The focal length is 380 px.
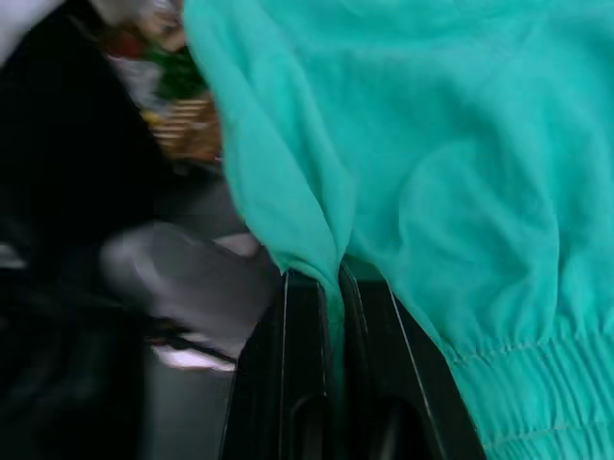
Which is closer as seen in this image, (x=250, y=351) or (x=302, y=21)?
(x=250, y=351)

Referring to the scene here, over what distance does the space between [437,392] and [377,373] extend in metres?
0.01

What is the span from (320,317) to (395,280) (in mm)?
36

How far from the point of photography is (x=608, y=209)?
98 mm

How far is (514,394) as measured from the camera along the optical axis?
0.09 metres

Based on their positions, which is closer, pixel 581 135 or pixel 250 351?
pixel 250 351

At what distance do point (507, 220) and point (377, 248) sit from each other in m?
0.04

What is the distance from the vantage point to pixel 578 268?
0.10m

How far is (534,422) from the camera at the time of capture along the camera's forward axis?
0.09m

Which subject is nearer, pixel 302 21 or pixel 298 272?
pixel 298 272

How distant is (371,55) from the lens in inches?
4.58

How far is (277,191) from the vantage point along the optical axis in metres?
0.09

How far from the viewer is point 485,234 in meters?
0.10

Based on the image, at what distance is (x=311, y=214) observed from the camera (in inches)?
3.51

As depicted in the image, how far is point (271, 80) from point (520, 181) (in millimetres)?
75

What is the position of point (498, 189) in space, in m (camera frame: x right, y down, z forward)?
(0.054, -0.011, 0.105)

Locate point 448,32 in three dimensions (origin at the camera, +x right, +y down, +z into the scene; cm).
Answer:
(4.6, -6.3, 12.0)

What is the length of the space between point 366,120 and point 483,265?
2.13 inches

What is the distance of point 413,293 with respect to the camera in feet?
0.33

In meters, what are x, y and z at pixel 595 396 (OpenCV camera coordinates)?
(0.068, 0.040, 0.088)
